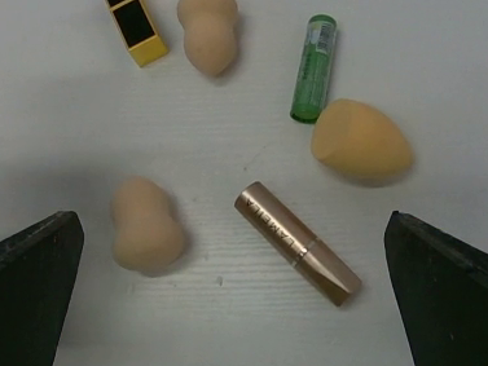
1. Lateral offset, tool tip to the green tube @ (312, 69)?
48 millimeters right
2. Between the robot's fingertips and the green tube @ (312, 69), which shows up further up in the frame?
the green tube @ (312, 69)
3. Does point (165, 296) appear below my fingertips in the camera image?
yes
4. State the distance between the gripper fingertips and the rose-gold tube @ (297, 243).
127 millimeters
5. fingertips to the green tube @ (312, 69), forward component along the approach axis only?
154 millimeters
